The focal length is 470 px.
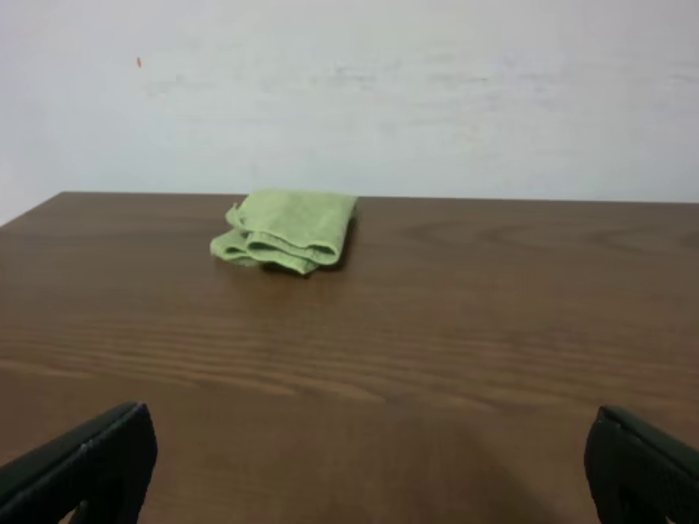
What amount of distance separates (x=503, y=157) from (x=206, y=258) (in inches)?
15.19

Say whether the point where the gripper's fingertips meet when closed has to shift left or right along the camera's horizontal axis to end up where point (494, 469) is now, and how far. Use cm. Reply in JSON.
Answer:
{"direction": "right", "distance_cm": 8.3}

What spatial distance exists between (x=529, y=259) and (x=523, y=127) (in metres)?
0.202

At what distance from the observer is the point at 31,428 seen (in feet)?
1.064

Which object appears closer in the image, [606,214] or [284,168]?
[606,214]

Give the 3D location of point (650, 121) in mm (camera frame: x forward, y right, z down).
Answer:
(548, 359, -168)

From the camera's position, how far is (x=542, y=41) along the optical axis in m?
0.530

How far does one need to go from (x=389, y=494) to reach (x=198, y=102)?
56.2 cm

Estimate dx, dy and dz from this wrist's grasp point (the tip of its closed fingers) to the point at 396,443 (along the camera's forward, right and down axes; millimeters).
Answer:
(199, 27, 79)

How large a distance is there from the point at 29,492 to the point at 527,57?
0.602 metres

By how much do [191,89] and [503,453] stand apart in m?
0.583

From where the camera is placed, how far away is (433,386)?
1.088 ft

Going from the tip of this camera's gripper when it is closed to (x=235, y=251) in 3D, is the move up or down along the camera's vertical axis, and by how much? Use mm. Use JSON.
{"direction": "up", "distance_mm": 45}

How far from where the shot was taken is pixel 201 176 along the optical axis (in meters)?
0.701

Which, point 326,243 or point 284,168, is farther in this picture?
point 284,168

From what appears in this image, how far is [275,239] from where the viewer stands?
0.461 m

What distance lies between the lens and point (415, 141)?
0.615m

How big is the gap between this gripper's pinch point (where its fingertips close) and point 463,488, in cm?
20.3

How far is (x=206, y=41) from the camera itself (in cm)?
60.2

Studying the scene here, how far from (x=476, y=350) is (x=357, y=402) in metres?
0.104

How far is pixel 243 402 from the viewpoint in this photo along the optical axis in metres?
0.333

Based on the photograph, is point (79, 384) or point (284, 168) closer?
point (79, 384)

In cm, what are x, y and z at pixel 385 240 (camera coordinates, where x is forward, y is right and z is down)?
(52.6, 4.0, -2.3)

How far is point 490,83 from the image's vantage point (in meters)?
0.563

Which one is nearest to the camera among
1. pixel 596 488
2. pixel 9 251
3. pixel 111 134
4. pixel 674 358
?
pixel 596 488

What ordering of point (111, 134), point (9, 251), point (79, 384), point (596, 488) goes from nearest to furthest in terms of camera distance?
point (596, 488) → point (79, 384) → point (9, 251) → point (111, 134)

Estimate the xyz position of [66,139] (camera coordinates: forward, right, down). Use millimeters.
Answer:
(714, -421, -183)
